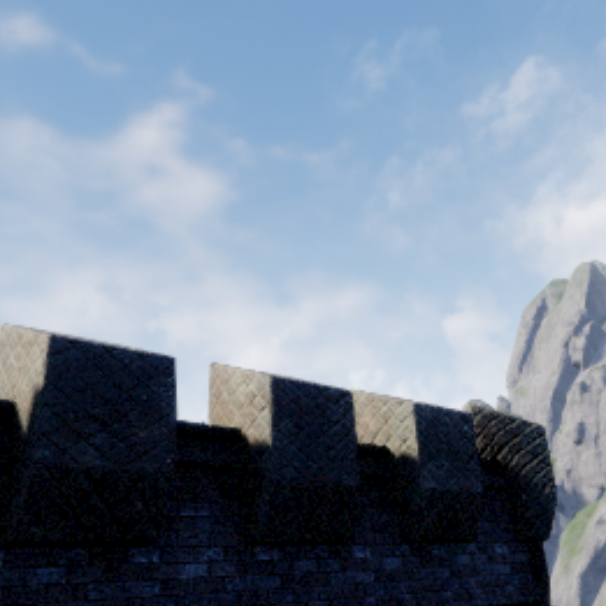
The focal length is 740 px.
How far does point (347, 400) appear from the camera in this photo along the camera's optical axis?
31.2ft

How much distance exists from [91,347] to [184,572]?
2.49 meters

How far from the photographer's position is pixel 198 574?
26.4ft

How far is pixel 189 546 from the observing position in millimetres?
8069

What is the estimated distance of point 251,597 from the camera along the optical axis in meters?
8.34

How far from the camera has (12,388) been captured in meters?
7.60

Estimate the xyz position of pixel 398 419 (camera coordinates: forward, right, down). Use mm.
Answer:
(10487, 1416, 1625)

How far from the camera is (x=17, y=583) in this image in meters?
6.95

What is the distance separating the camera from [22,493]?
684 cm

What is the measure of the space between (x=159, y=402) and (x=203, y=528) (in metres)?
1.51

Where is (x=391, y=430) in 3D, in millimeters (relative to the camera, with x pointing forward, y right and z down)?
(10542, 1324, 1793)

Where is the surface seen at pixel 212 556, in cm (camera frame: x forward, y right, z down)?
(820, -87, 265)

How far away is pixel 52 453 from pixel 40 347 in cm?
102

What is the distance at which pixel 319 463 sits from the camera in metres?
8.86

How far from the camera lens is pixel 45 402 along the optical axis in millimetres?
7055
